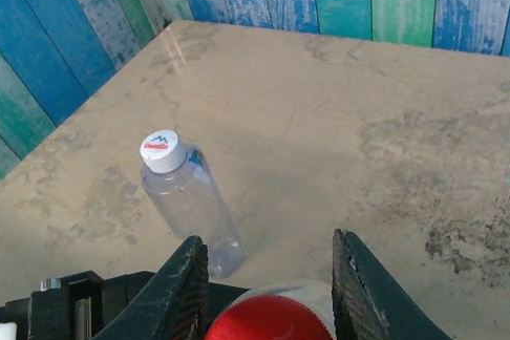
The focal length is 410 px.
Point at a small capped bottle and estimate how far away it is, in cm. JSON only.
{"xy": [190, 208], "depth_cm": 34.1}
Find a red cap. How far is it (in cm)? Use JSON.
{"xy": [268, 337], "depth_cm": 7.5}
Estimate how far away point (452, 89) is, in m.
0.543
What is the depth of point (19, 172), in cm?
61.4
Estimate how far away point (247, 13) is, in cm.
77.9
